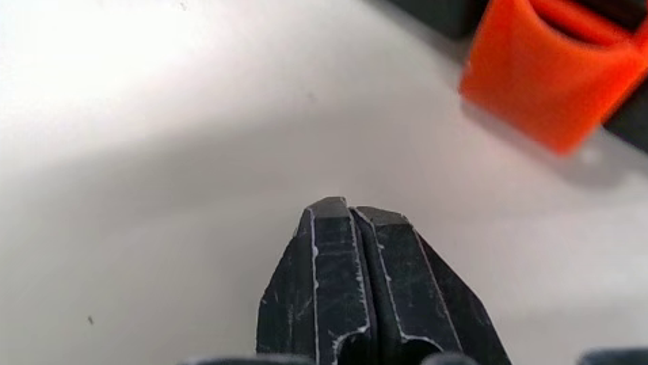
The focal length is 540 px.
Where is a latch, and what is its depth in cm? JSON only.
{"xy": [570, 49], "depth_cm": 8.9}
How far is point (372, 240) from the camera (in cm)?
8.0
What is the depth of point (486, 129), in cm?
12.3
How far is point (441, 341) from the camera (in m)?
0.06
